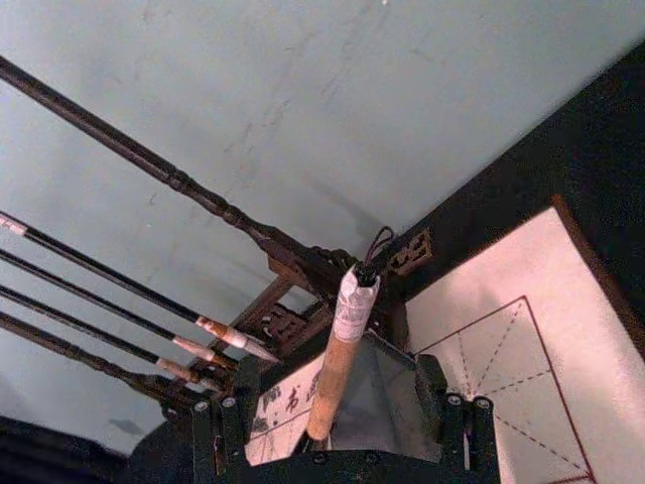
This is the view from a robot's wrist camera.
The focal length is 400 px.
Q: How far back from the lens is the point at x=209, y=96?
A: ~331 millimetres
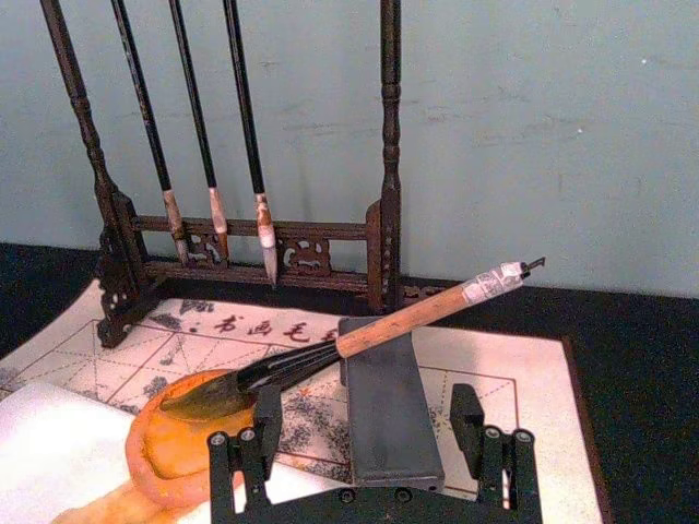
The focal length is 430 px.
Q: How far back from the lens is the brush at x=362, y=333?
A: ~262 millimetres
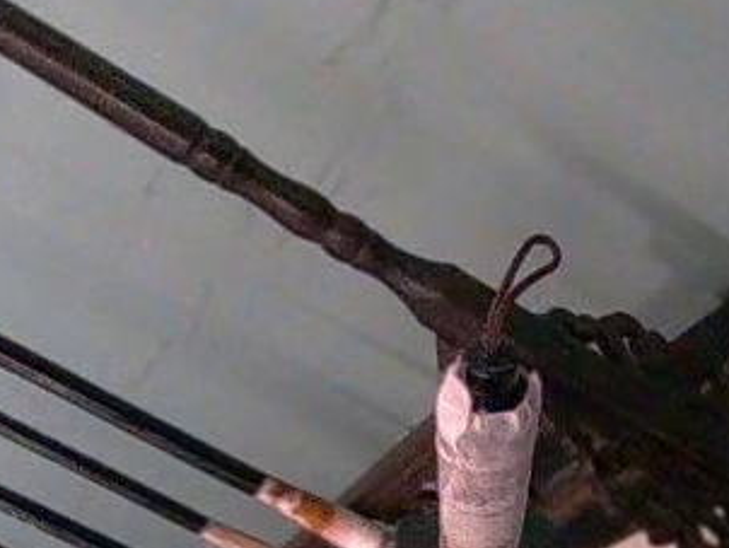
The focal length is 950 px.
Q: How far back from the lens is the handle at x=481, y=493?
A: ~143 millimetres
